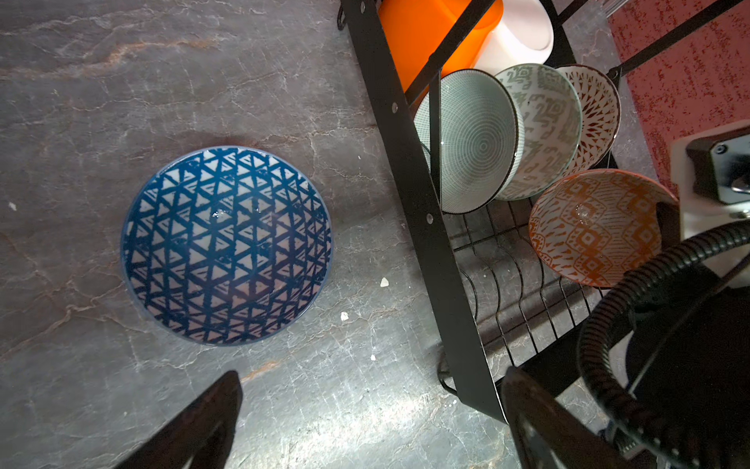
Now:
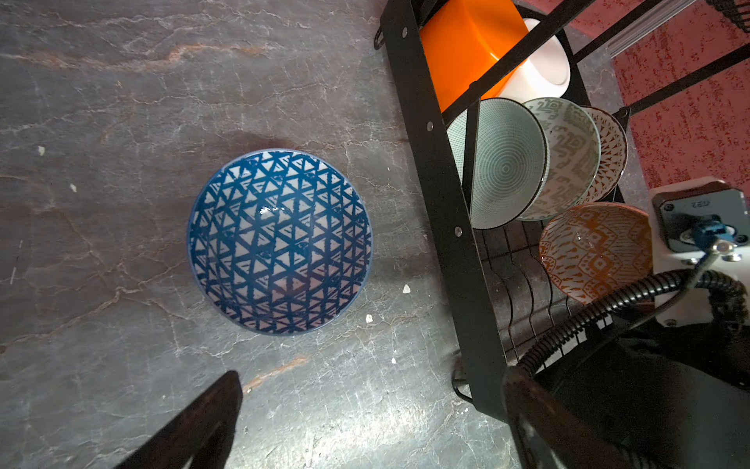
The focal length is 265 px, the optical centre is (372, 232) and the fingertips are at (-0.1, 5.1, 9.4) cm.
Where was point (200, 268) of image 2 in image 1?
[138, 282]
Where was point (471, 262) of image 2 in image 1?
[443, 251]
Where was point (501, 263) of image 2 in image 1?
[488, 246]
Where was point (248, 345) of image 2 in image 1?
[213, 354]
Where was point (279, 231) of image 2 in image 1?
[239, 233]
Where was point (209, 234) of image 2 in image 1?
[152, 244]
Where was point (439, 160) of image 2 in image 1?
[405, 143]
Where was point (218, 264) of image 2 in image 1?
[166, 274]
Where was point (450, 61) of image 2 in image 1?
[409, 33]
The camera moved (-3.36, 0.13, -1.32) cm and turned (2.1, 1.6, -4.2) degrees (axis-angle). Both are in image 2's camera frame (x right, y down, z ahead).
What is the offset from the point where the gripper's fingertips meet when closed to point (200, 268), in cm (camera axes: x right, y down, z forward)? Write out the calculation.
Match in image 1: (138, 282)
Lens distortion: small
With the camera's turn undone = (138, 282) rotated by (-2.1, -1.6, 4.2) degrees = (119, 275)
Disparity in x = 119 - 200 = -81 px
Pixels from centre = 119 - 372 = -253 px
Depth = (focal length · move right - pixels from centre · move ahead) / disparity = (265 · (-3.36) - (-253) · (-1.32)) / (-81) = (-890.4 - 333.96) / (-81) = -1224.36 / (-81) = 15.1 cm
Right of the camera ≈ -9.8 cm
Down from the camera ≈ 1.9 cm
Offset = (right, down, depth) - fingertips = (-9.8, 1.9, 15.1) - (-0.1, 5.1, 9.4) = (-9.7, -3.2, 5.7) cm
Between the fingers? no
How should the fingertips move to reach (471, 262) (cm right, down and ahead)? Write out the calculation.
Match in image 1: (443, 251)
Lens distortion: small
With the camera's turn undone = (443, 251) rotated by (-2.1, -1.6, 4.2) degrees = (433, 265)
Disparity in x = 433 - 471 = -38 px
Pixels from centre = 433 - 372 = 61 px
Depth = (focal length · move right - pixels from centre · move ahead) / disparity = (265 · (-3.36) - 61 · (-1.32)) / (-38) = (-890.4 - (-80.52)) / (-38) = -809.88 / (-38) = 21.3 cm
Right of the camera = (x - centre x) · depth / focal length = (471 - 372) · 21.3 / 265 = 8.0 cm
Down from the camera = (y - centre y) · depth / focal length = (262 - 232) · 21.3 / 265 = 2.4 cm
Offset = (right, down, depth) - fingertips = (8.0, 2.4, 21.3) - (-0.1, 5.1, 9.4) = (8.1, -2.7, 11.9) cm
Between the fingers? no
